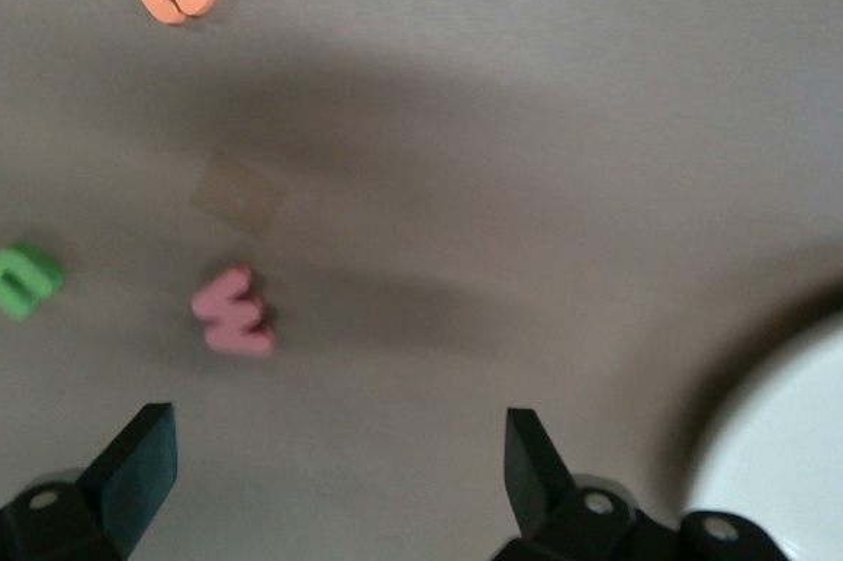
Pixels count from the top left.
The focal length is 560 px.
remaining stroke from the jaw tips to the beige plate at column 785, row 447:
6.2 cm
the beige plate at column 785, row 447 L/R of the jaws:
Right
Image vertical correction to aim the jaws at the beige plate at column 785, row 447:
Down
